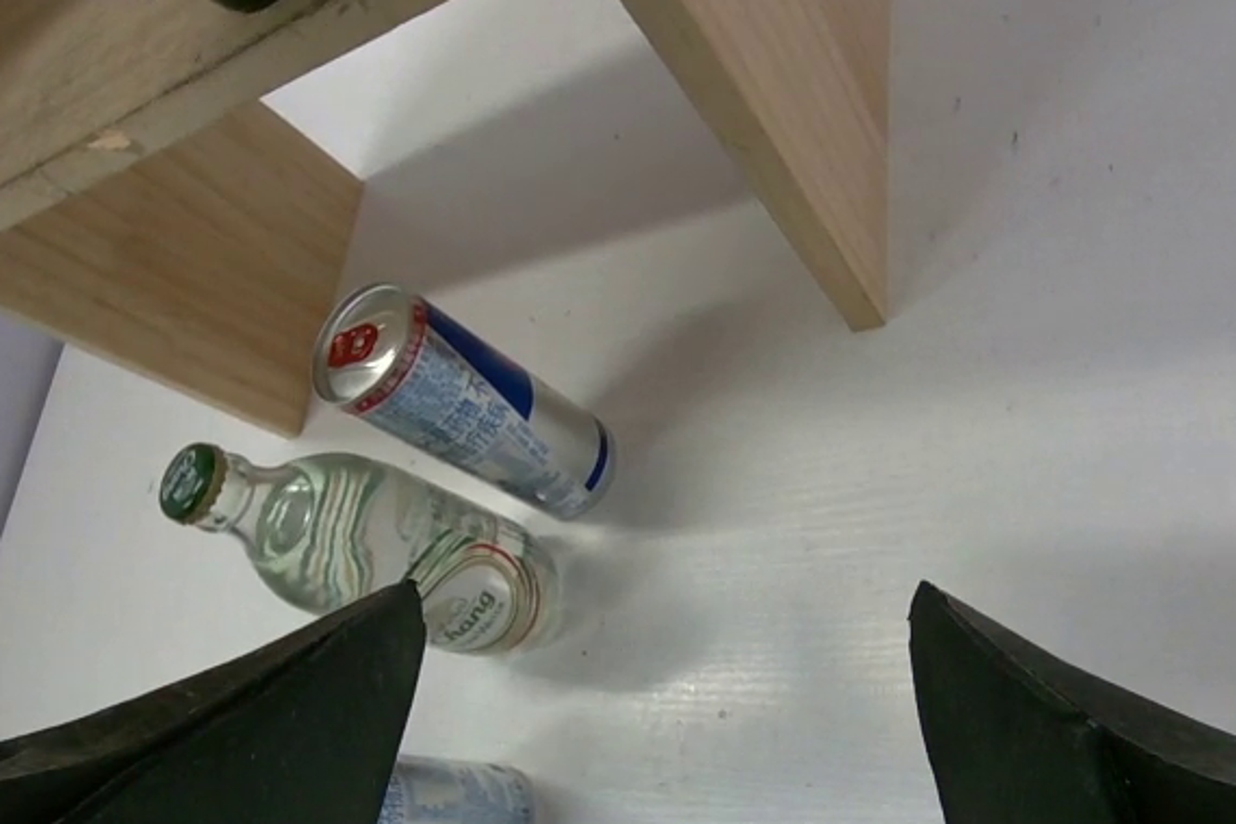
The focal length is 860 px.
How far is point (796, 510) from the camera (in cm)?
34.9
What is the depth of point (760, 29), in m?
0.265
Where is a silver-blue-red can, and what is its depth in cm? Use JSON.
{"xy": [469, 402], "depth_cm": 32.7}
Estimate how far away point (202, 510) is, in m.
0.271
